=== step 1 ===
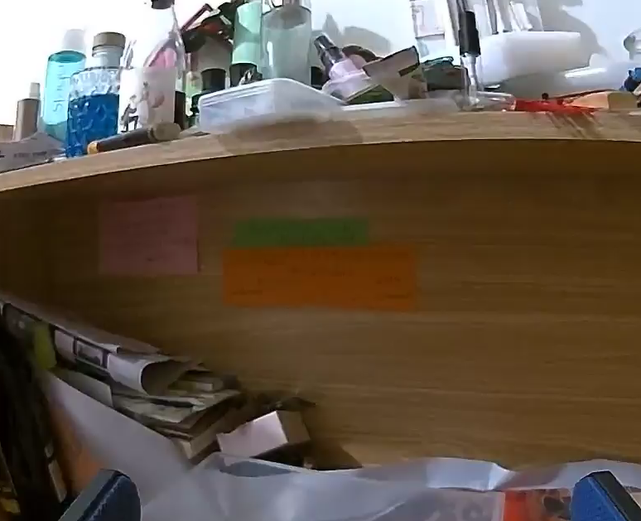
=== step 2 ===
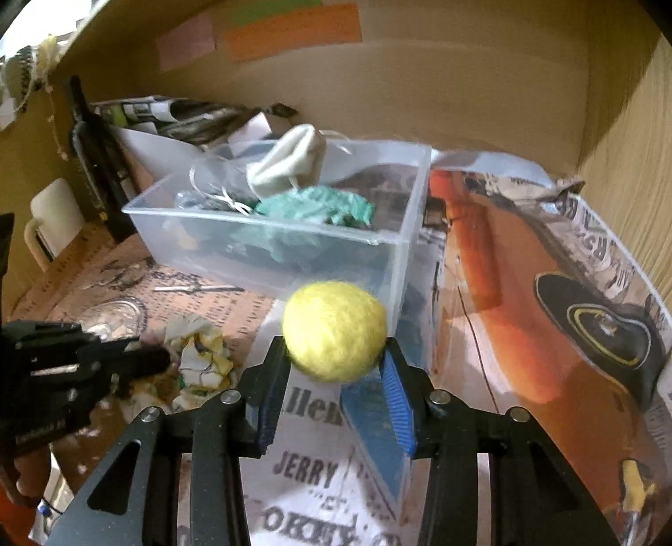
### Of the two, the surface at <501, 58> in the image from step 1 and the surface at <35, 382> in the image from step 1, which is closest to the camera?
the surface at <501, 58> in the image from step 1

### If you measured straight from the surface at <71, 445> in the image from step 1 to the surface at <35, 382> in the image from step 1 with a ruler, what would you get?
approx. 6.7 cm

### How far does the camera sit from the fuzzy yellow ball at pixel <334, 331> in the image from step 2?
approx. 9.5 cm

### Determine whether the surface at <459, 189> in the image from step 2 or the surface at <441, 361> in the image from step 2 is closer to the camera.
the surface at <441, 361> in the image from step 2

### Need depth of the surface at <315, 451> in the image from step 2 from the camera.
approx. 11.5 cm

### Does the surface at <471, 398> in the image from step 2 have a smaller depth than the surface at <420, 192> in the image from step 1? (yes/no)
yes

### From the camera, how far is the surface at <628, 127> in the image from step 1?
approx. 22.0 cm

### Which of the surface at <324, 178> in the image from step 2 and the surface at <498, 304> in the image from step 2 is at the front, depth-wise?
the surface at <498, 304> in the image from step 2

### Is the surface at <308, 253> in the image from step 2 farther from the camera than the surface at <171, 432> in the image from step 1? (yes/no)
no

